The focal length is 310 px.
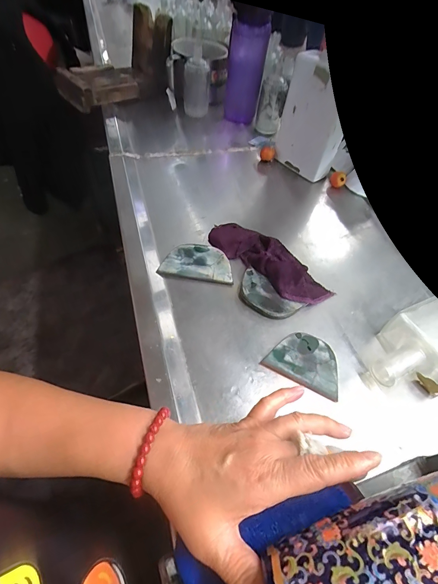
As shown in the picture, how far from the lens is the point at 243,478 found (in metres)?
0.203

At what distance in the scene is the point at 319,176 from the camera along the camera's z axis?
58.1cm

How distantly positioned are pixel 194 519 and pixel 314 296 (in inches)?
11.29

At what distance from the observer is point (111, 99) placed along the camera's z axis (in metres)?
0.685

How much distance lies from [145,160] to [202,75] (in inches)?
9.34

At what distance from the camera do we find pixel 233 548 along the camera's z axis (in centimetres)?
19.1

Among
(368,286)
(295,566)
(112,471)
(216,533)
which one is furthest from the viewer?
(368,286)

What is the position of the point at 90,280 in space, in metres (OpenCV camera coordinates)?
(-0.457, -0.042, 1.121)

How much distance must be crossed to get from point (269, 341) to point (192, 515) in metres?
0.199

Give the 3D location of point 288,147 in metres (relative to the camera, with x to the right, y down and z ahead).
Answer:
(0.131, -0.274, 0.596)

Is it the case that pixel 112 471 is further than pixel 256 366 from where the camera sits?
No

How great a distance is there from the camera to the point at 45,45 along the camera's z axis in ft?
4.004

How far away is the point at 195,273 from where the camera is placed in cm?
41.4

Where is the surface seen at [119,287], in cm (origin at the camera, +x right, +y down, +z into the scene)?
(-35.4, -1.8, 112.4)

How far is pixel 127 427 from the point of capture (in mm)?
236

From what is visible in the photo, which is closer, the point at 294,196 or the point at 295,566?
the point at 295,566

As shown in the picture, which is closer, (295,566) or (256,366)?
(295,566)

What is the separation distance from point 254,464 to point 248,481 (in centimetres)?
1.1

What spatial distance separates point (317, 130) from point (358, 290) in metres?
0.291

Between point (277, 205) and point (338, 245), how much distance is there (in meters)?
0.132

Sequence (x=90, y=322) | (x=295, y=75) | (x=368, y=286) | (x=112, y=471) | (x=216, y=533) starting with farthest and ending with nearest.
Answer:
(x=90, y=322) > (x=295, y=75) > (x=368, y=286) > (x=112, y=471) > (x=216, y=533)

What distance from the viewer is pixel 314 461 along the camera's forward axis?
209mm

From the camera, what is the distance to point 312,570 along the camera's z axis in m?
0.164
